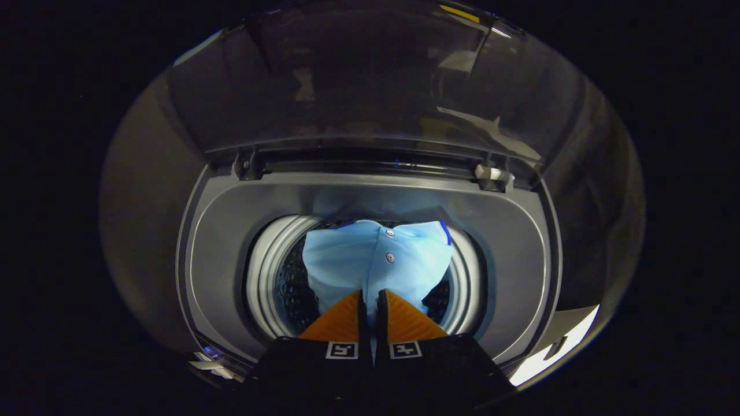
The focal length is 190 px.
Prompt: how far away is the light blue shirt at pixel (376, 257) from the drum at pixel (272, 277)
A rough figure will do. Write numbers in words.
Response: one hundred twenty-two millimetres

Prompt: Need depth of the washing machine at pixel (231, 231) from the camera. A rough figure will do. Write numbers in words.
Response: one hundred sixty-five millimetres

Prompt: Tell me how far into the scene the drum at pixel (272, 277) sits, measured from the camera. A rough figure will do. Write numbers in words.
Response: one hundred seventy-three millimetres

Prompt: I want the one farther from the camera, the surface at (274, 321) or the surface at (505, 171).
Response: the surface at (274, 321)

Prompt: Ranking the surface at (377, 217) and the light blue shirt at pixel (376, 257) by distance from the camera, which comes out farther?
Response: the surface at (377, 217)

